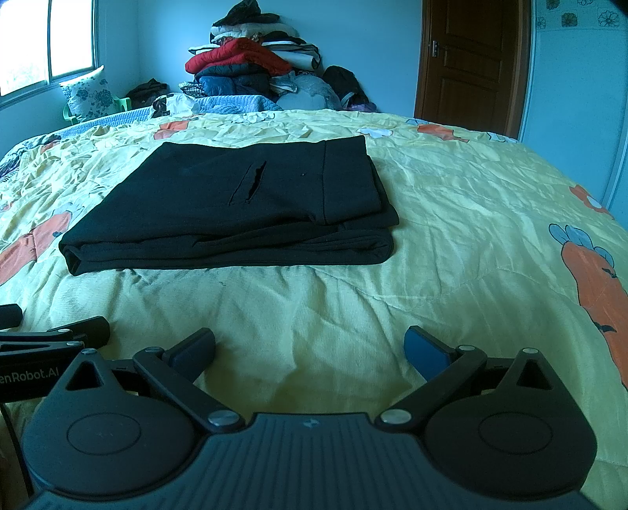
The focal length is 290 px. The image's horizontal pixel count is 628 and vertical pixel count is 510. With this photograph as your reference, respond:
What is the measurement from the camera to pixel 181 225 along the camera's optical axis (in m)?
0.177

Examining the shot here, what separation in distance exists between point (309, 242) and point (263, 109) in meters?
0.893

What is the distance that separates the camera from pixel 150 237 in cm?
17.4

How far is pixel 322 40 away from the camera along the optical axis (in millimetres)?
1855

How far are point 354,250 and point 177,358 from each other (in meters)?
0.129

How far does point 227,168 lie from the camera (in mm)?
257

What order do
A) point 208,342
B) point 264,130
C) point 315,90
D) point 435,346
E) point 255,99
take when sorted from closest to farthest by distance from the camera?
point 435,346 < point 208,342 < point 264,130 < point 255,99 < point 315,90

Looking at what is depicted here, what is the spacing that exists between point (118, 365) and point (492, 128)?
279.4 cm

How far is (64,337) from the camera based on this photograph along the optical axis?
92mm

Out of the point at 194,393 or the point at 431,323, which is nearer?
the point at 194,393

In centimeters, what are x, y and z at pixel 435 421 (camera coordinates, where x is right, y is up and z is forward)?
(2.7, -3.4, 5.4)

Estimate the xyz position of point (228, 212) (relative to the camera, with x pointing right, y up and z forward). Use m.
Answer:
(-0.058, 0.036, 0.193)

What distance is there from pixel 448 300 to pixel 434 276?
0.83 inches

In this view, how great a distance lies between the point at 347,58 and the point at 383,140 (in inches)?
82.89

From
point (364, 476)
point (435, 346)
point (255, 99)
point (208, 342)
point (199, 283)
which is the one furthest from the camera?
point (255, 99)

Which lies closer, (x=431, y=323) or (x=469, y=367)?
(x=469, y=367)

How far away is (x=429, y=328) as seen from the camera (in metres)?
0.145

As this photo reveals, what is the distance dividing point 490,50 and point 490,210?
252.0 cm

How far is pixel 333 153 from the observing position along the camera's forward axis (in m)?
0.252

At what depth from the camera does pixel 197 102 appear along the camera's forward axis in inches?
31.33

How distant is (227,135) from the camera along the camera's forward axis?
437 mm

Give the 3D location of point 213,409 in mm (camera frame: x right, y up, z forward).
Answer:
(-23, -34, 60)
